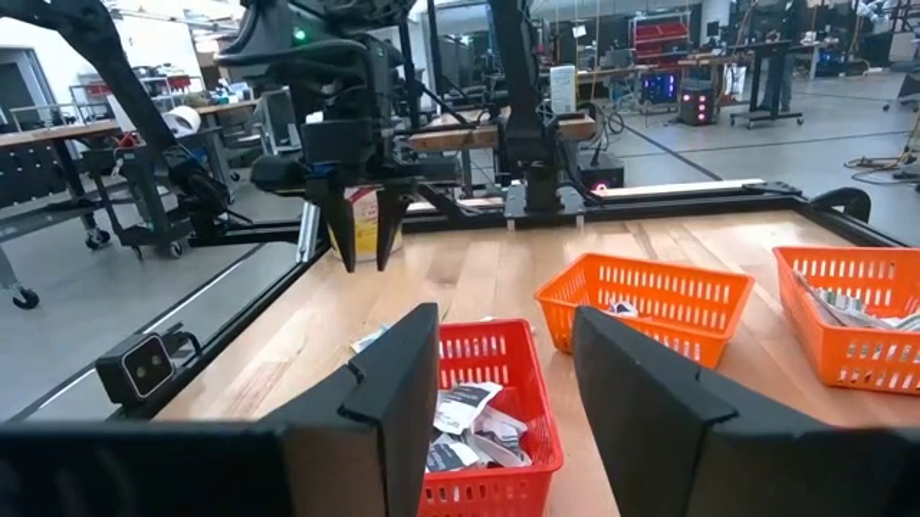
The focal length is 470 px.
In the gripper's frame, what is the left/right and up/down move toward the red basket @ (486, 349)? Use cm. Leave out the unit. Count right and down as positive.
[0.9, 14.4]
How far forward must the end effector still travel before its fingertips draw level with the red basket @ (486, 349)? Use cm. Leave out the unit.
23.1
